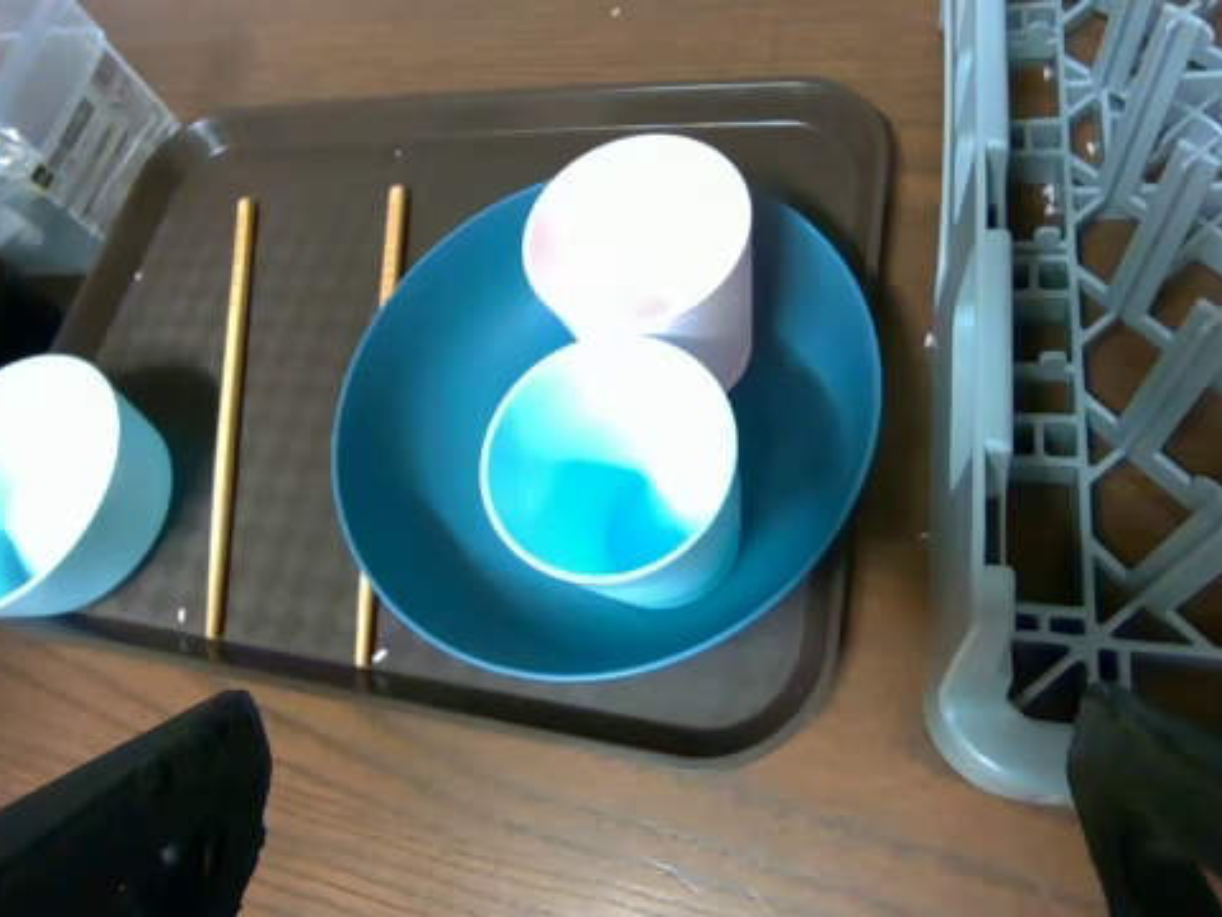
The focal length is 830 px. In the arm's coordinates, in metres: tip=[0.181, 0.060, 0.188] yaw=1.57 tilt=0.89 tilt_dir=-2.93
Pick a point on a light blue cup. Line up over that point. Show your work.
Light blue cup: at (31, 495)
Going straight down, the gripper lands at: (800, 811)
Gap right in the image ≈ -0.355 m
Gap up in the image ≈ 0.138 m
Image right, in the arm's axes = (cos(yaw), sin(yaw)) = (cos(1.57), sin(1.57)) = (0.001, 1.000)
Image up, in the arm's axes = (-sin(yaw), cos(yaw)) = (-1.000, 0.001)
Move = gap right × image right + gap up × image up = -0.355 × (0.001, 1.000) + 0.138 × (-1.000, 0.001) = (-0.138, -0.355) m
Goal = tip + move = (0.181, 0.060) + (-0.138, -0.355) = (0.043, -0.295) m
Length of the move = √((-0.138)² + (-0.355)²) = 0.381 m
Lined up before the move (within 0.02 m)? 0.381 ≥ 0.02, so no
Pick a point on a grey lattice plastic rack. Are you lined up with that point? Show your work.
Grey lattice plastic rack: at (1202, 340)
Going straight down, the gripper lands at: (800, 811)
Gap right in the image ≈ 0.126 m
Gap up in the image ≈ 0.119 m
Image right, in the arm's axes = (cos(yaw), sin(yaw)) = (cos(1.57), sin(1.57)) = (0.001, 1.000)
Image up, in the arm's axes = (-sin(yaw), cos(yaw)) = (-1.000, 0.001)
Move = gap right × image right + gap up × image up = 0.126 × (0.001, 1.000) + 0.119 × (-1.000, 0.001) = (-0.119, 0.126) m
Goal = tip + move = (0.181, 0.060) + (-0.119, 0.126) = (0.062, 0.186) m
Length of the move = √((-0.119)² + 0.126²) = 0.173 m
Lined up (within 0.02 m)? 0.173 ≥ 0.02, so no
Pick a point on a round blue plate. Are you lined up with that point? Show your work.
Round blue plate: at (467, 329)
Going straight down, the gripper lands at: (800, 811)
Gap right in the image ≈ -0.123 m
Gap up in the image ≈ 0.185 m
Image right, in the arm's axes = (cos(yaw), sin(yaw)) = (cos(1.57), sin(1.57)) = (0.001, 1.000)
Image up, in the arm's axes = (-sin(yaw), cos(yaw)) = (-1.000, 0.001)
Move = gap right × image right + gap up × image up = -0.123 × (0.001, 1.000) + 0.185 × (-1.000, 0.001) = (-0.185, -0.123) m
Goal = tip + move = (0.181, 0.060) + (-0.185, -0.123) = (-0.004, -0.063) m
Length of the move = √((-0.185)² + (-0.123)²) = 0.222 m
Lined up (within 0.02 m)? 0.222 ≥ 0.02, so no
